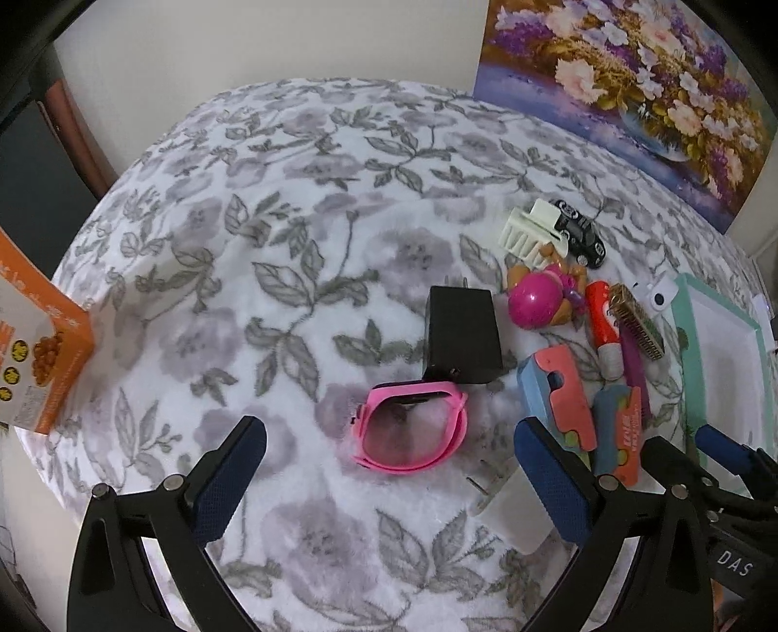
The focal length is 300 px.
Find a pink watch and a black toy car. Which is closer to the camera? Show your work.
Pink watch: at (401, 391), depth ≈ 15.5 cm
Black toy car: at (584, 244), depth ≈ 20.4 cm
Comparison: 15.5 < 20.4
Answer: pink watch
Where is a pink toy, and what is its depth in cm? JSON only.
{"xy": [544, 297], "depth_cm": 16.0}
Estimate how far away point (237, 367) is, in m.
0.175
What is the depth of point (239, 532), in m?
0.135
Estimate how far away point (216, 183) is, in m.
0.250
